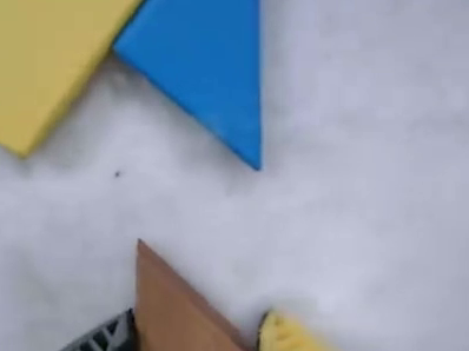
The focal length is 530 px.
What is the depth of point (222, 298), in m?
0.120
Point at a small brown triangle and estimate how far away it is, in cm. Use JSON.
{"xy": [169, 320], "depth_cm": 11.3}
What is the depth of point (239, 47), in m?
0.088
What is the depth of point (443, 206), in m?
0.108
